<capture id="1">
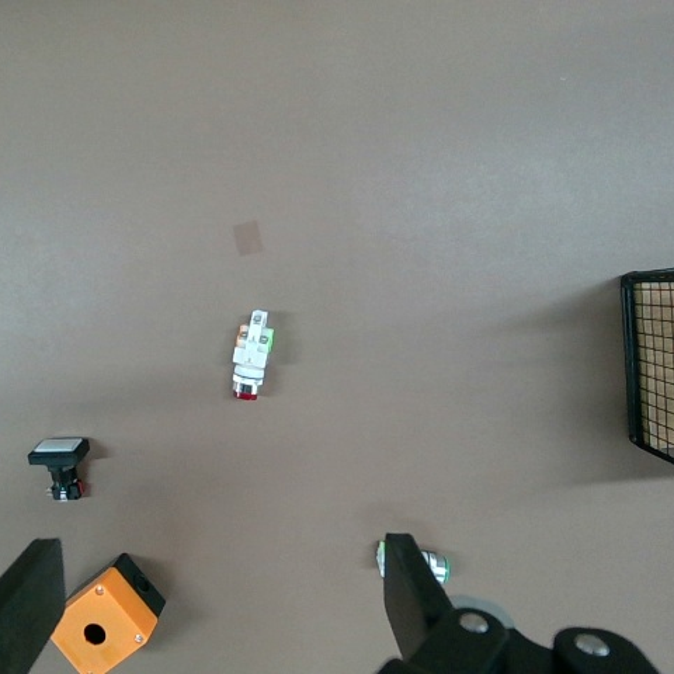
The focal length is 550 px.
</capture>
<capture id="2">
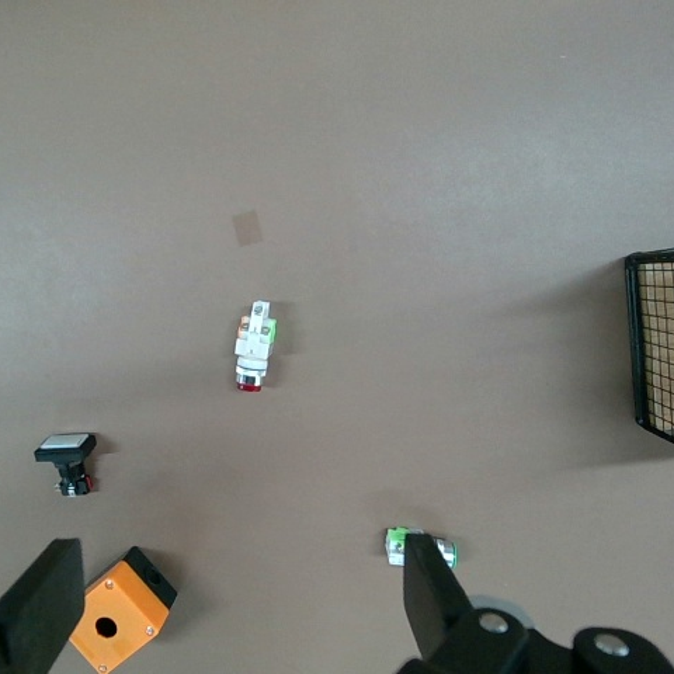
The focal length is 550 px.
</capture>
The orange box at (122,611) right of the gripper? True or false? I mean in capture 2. false
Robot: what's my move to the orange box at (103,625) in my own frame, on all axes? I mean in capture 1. 13.9cm to the left, 23.2cm down and 32.3cm forward in the hand's frame.
